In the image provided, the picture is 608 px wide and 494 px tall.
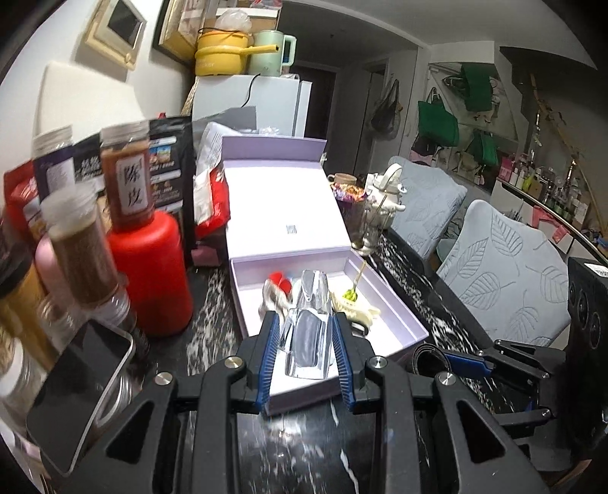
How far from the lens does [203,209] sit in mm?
384

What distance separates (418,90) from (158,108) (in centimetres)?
195.8

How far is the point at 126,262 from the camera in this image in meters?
0.20

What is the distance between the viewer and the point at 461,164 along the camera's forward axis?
1.88 metres

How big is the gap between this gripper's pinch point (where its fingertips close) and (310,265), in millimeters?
285

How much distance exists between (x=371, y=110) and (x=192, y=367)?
10.637 feet

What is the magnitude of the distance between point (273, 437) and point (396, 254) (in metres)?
0.49

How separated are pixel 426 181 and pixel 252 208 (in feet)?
2.49

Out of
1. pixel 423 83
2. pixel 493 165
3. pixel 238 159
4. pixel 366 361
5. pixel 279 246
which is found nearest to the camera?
pixel 366 361

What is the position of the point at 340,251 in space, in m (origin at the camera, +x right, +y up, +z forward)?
(0.069, 0.010, 0.424)

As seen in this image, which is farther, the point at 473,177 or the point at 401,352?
the point at 473,177

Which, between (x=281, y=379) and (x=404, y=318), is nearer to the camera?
(x=281, y=379)

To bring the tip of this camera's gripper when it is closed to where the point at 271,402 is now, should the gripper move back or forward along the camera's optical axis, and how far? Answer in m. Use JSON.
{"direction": "forward", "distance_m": 0.066}

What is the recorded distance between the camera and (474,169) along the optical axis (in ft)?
6.13

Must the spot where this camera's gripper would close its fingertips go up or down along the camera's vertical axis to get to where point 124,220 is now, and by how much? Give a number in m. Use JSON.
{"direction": "up", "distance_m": 0.074}

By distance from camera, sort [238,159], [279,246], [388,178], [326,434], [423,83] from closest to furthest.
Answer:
[326,434] → [279,246] → [238,159] → [388,178] → [423,83]

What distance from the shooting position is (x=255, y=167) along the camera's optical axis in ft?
1.44

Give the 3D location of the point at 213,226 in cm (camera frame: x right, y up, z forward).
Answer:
(-15.1, 5.1, 37.2)

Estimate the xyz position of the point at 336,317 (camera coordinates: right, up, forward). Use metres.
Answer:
(0.017, -0.030, 0.114)

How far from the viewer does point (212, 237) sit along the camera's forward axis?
15.19 inches

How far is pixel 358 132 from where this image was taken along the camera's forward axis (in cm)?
285.5

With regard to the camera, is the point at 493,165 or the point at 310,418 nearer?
the point at 310,418

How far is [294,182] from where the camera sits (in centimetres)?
45.3

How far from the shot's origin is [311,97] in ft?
10.23

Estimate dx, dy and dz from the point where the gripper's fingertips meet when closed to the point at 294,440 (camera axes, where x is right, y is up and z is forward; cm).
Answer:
(-0.8, -16.2, 6.3)

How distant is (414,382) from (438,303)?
16.66 inches

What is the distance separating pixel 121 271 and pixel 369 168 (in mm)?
2687
